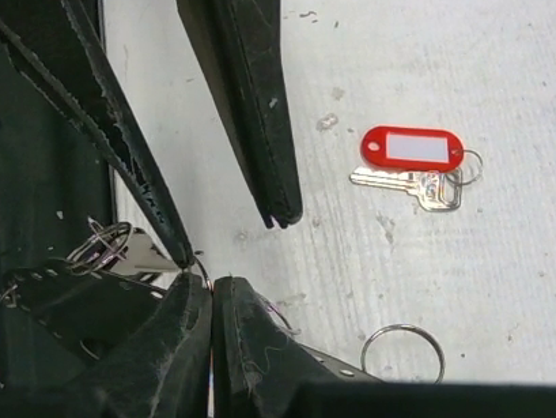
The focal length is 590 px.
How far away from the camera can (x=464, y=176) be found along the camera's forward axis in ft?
0.97

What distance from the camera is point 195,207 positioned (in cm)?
28.5

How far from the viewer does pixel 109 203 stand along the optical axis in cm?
28.4

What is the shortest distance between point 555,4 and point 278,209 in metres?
0.26

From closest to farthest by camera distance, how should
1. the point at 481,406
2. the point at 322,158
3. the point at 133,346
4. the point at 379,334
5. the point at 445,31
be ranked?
the point at 481,406, the point at 133,346, the point at 379,334, the point at 322,158, the point at 445,31

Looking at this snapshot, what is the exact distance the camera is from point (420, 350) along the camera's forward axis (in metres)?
0.27

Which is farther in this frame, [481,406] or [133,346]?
[133,346]

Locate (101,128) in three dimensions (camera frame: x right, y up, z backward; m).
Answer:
(-0.035, 0.016, -0.114)

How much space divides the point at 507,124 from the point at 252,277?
0.15 m

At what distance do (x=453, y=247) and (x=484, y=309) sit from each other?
0.03m

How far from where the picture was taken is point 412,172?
294 millimetres

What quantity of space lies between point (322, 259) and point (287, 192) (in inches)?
5.96

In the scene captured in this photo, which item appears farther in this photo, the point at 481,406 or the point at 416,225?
the point at 416,225

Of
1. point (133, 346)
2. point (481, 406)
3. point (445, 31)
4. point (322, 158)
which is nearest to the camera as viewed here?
point (481, 406)

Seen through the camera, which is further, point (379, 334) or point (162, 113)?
point (162, 113)

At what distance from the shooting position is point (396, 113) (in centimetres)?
30.4

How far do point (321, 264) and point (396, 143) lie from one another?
71mm

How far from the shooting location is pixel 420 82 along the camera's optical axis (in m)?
0.31

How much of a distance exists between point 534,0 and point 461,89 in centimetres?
6.7

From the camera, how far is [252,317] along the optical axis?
0.11m

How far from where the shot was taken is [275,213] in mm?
137

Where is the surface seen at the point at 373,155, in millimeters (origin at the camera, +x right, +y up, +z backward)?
(46, 26, -294)

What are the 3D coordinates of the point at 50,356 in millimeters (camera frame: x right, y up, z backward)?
(-105, -68, -262)
